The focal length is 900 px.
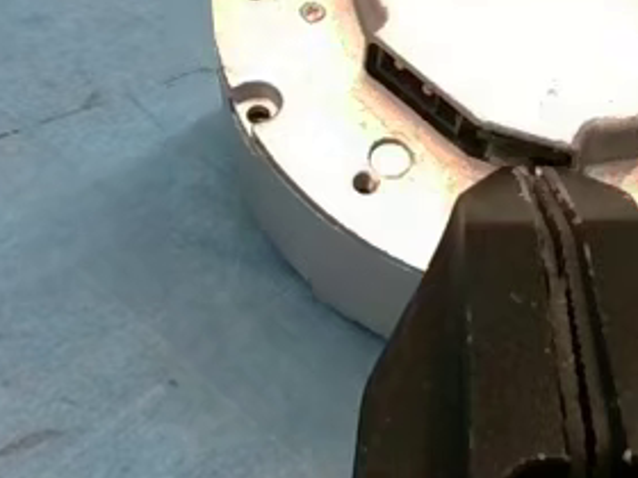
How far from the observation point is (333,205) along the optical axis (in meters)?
0.107

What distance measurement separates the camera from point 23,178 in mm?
143

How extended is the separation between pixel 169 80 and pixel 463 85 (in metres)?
0.070

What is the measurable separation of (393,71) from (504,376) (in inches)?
2.34

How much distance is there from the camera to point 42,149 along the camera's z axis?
14.7 centimetres

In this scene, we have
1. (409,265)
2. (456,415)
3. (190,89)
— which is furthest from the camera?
(190,89)

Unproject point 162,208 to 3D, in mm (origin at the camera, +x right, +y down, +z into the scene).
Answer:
(-23, -5, 140)

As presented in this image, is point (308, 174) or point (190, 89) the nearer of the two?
point (308, 174)

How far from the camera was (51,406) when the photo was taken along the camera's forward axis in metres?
0.116

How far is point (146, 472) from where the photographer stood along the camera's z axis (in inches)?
4.34

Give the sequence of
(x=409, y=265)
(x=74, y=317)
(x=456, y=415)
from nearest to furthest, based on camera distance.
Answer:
(x=456, y=415) → (x=409, y=265) → (x=74, y=317)

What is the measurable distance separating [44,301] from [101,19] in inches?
2.69

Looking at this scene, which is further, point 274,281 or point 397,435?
point 274,281

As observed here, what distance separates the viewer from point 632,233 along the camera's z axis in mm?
76

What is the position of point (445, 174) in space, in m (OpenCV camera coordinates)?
(0.016, -0.008, 0.109)

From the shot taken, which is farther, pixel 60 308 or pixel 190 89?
pixel 190 89

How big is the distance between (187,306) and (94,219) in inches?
0.85

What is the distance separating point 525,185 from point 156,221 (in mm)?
67

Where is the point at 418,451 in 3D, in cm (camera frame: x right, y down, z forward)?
(0.7, 1.5, 6.4)

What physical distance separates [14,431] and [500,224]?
67mm

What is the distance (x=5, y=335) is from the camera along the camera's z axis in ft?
0.402

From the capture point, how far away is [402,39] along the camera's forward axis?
0.360ft

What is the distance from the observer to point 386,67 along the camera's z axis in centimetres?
11.3
